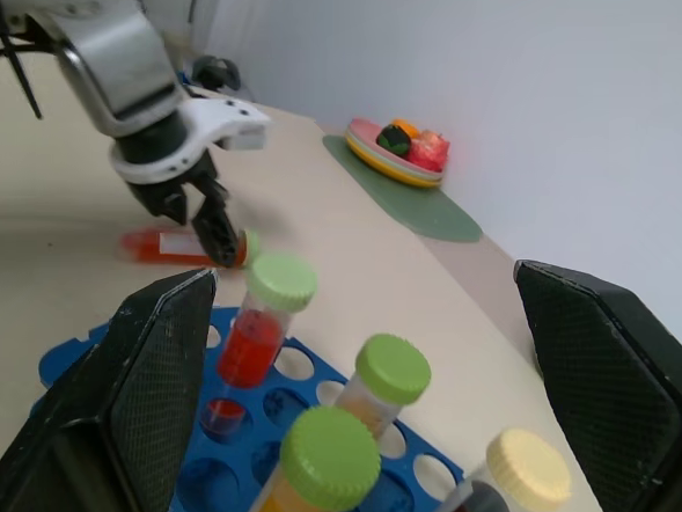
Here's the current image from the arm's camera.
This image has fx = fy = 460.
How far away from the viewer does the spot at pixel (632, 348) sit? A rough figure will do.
0.07 m.

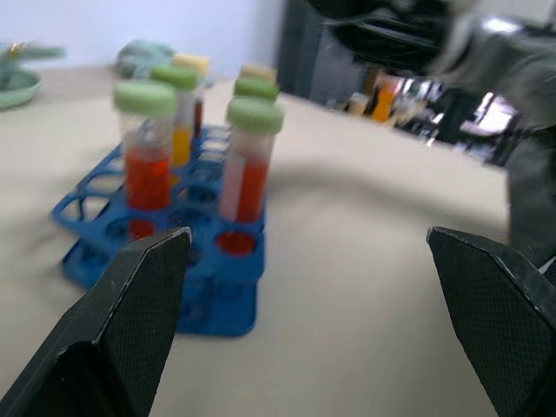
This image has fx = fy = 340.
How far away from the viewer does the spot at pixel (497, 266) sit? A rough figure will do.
0.07 m.

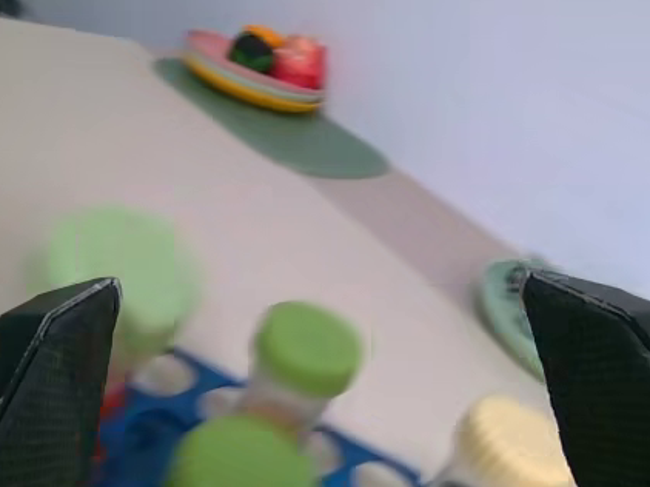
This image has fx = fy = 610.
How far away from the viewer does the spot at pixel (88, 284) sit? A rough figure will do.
0.09 m.

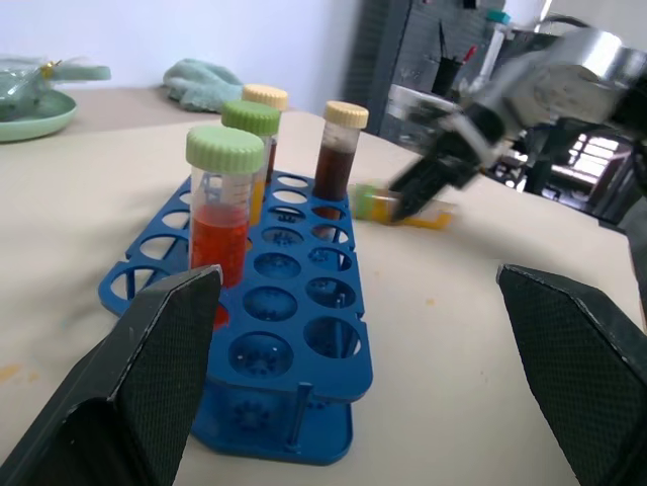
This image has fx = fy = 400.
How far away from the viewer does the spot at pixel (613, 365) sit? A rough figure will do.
0.06 m.

